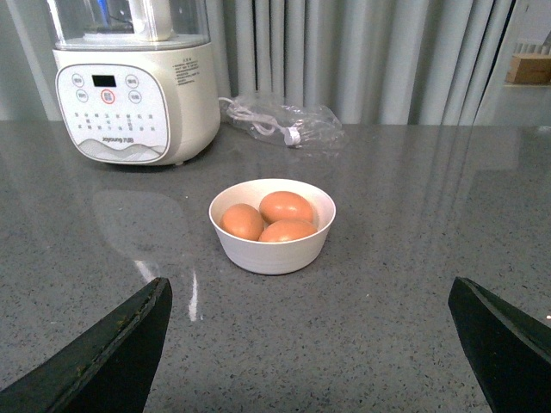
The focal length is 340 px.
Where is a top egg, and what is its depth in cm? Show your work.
Position in the image: (280, 206)
Opposite edges: (259, 207), (311, 206)
Span in the image = sqrt((311 - 259)**2 + (207 - 206)**2) = 52 px
Physical span ~ 5.4 cm
Distance from the camera = focal length * physical span / span in the image = 340 * 5.4 / 52 = 35.3 cm
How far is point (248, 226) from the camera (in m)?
0.314
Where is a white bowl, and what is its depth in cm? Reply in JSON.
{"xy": [270, 258], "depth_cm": 29.2}
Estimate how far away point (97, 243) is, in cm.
35.9
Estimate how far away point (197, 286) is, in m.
0.303
